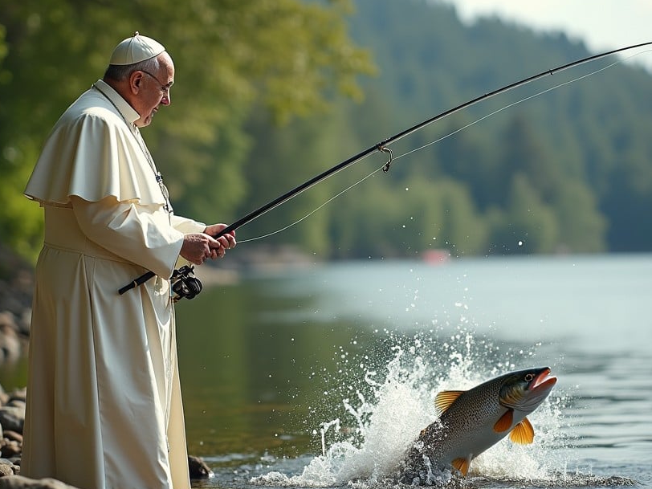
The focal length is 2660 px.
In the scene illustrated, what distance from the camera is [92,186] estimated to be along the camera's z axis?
12.4m

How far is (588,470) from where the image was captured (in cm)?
1561

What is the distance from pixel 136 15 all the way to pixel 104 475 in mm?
37440

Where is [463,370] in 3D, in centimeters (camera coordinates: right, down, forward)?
(95, 87, 1835)

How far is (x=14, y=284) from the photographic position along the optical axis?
1779 inches

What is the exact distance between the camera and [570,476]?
14.9 meters

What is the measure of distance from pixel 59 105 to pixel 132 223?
4543 centimetres

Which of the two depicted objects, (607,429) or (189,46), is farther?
(189,46)

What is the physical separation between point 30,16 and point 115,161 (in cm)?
4233

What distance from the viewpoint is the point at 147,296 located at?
1268 centimetres

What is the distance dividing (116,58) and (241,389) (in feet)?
44.1

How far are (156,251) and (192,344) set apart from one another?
2575 cm

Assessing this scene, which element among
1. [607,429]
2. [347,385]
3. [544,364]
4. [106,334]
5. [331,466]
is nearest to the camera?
[106,334]

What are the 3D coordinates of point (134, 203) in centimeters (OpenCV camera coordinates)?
(-92, -20, 1273)

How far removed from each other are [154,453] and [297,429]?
813 centimetres

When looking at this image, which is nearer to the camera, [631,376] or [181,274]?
[181,274]

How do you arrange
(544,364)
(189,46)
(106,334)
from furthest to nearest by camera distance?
1. (189,46)
2. (544,364)
3. (106,334)

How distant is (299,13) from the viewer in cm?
5508

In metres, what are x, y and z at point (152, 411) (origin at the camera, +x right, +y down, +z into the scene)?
(-0.80, 0.78, 12.35)

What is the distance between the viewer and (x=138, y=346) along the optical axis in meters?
12.4

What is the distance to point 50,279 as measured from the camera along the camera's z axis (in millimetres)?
12467

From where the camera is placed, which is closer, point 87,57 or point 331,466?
point 331,466

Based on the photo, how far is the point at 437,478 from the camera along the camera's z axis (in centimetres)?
1438
